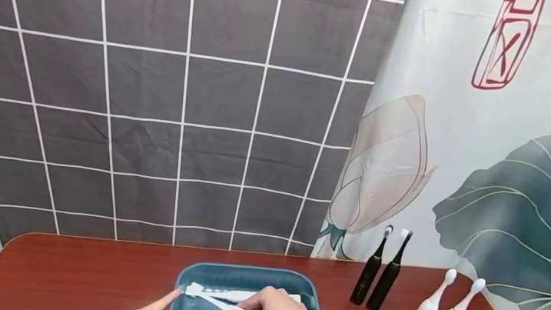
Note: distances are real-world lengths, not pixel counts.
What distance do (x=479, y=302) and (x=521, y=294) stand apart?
0.245 ft

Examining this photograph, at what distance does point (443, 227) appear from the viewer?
2.534ft

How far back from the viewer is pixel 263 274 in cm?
63.1

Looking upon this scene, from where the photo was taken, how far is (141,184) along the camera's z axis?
0.675m

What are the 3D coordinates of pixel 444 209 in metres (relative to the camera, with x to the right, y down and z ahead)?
(0.338, 0.123, 0.752)

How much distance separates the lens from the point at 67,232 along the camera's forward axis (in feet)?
2.337

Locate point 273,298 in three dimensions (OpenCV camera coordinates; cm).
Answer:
(-0.3, 24.1, 52.5)

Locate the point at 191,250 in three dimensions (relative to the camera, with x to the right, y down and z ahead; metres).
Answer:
(-0.183, 0.232, 0.755)

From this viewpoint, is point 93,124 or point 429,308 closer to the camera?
point 429,308

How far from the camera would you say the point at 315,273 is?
0.756 meters

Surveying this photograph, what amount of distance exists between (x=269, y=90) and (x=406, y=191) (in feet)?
1.124

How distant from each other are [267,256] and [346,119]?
1.218 ft

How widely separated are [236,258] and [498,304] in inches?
20.81

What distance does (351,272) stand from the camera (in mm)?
768

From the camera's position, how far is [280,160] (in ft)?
2.202

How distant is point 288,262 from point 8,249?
574 mm

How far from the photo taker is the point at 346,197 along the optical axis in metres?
0.743

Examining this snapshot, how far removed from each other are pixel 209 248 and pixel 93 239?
0.816 ft

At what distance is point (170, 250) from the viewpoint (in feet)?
2.423
